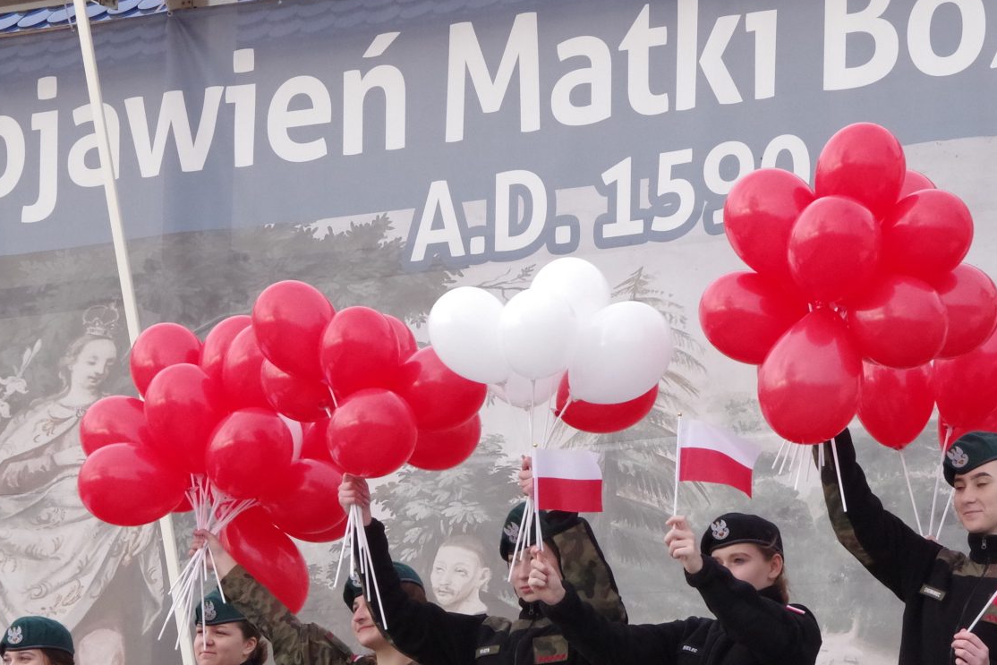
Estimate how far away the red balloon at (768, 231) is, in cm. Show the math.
Edges: (779, 169), (752, 270)
Physical size ≈ 24.9 cm
Apparent size = sqrt((779 - 752)^2 + (270 - 169)^2) = 105 px
Focal length ≈ 2770 px
Depth = focal length * physical size / apparent size = 2770 * 24.9 / 105 = 656.9 cm
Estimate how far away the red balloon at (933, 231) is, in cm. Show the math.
Edges: (928, 188), (929, 283)
Physical size ≈ 22.3 cm
Apparent size = sqrt((929 - 928)^2 + (283 - 188)^2) = 95 px
Depth = focal length * physical size / apparent size = 2770 * 22.3 / 95 = 650.2 cm
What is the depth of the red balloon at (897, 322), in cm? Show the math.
Edges: (848, 322), (947, 322)
Physical size ≈ 23.2 cm
Apparent size = 947 - 848 = 99 px
Depth = focal length * physical size / apparent size = 2770 * 23.2 / 99 = 649.1 cm
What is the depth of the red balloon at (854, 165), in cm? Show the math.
Edges: (819, 153), (903, 185)
Physical size ≈ 21.0 cm
Apparent size = sqrt((903 - 819)^2 + (185 - 153)^2) = 90 px
Depth = focal length * physical size / apparent size = 2770 * 21.0 / 90 = 646.3 cm
